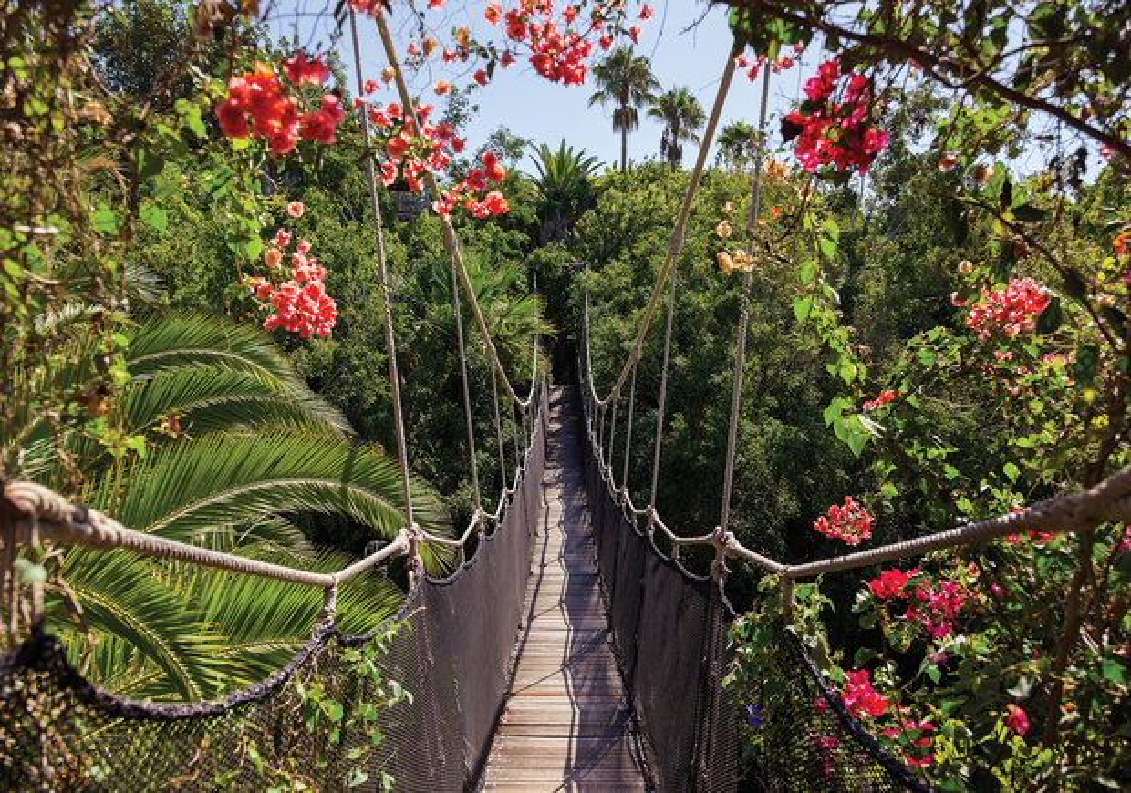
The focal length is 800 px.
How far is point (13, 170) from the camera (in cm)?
157.9
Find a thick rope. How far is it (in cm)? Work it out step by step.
Pixel: (383, 287)
Opposite edges: (351, 8), (411, 522)
Apparent span = √((411 − 351)² + (522 − 8)²) = 517 px
Actual span ≈ 189.1 cm
Distance from the camera = focal length × actual span ÷ apparent span = 800 × 189.1 ÷ 517 = 292.6 cm
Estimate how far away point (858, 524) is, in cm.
383.9
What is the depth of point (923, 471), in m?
2.813
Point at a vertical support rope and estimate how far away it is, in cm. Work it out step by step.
Pixel: (745, 319)
Opposite edges: (723, 531), (767, 64)
Apparent span = √((767 − 723)² + (531 − 64)²) = 469 px
Actual span ≈ 175.8 cm
Distance from the camera = focal length × actual span ÷ apparent span = 800 × 175.8 ÷ 469 = 299.9 cm
